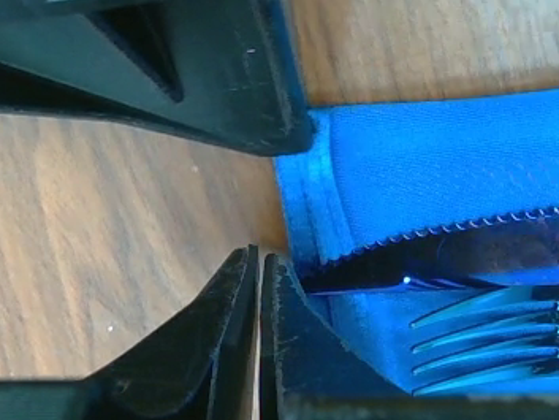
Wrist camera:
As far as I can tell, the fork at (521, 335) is fourteen centimetres from the camera.
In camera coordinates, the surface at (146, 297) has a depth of seventeen centimetres.
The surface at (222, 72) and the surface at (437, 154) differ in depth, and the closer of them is the surface at (222, 72).
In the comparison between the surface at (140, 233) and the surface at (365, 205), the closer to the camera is the surface at (365, 205).
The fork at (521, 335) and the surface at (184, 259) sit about nine centimetres from each other.
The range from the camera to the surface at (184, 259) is sixteen centimetres.
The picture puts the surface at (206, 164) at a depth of fifteen centimetres.
